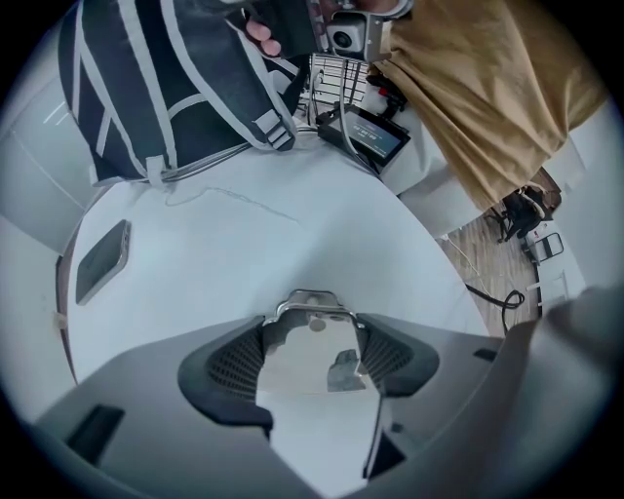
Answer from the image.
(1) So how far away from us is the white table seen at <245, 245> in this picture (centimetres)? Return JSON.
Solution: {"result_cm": 13.4}
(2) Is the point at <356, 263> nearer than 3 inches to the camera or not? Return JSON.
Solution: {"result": false}
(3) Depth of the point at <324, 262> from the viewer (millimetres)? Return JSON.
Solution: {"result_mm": 131}
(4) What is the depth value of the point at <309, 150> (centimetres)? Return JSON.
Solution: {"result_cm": 20.1}
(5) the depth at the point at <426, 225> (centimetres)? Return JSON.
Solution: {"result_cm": 28.4}
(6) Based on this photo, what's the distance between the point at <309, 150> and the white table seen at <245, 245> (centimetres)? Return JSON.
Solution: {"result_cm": 17.1}
